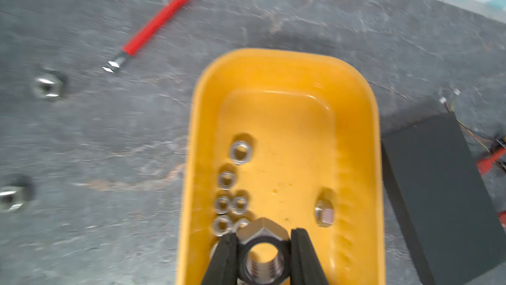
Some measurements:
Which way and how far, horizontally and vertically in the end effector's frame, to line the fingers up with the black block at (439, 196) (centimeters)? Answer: right by 19.4 centimeters, down by 7.6 centimeters
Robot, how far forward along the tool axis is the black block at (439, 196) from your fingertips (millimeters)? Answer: 119 millimeters
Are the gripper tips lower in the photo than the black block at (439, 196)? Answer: yes
